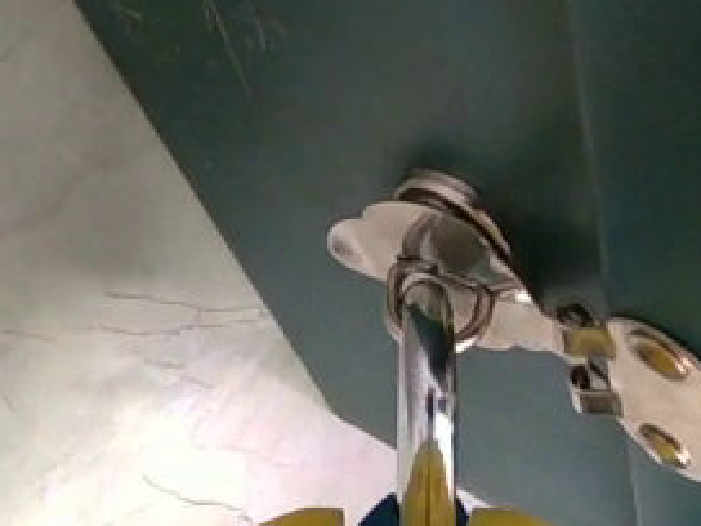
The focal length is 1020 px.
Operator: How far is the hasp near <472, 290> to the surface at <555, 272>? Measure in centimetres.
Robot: The distance is about 0.8cm.
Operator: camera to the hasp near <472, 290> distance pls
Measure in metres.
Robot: The camera is 0.088m from the hasp near <472, 290>.
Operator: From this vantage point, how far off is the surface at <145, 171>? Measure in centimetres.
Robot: The surface at <145, 171> sits about 11.6cm away.
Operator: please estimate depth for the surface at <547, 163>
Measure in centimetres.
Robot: The camera is 7.2cm from the surface at <547, 163>.
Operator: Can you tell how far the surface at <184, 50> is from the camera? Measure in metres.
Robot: Close to 0.093m.
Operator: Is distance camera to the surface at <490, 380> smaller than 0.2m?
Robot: yes
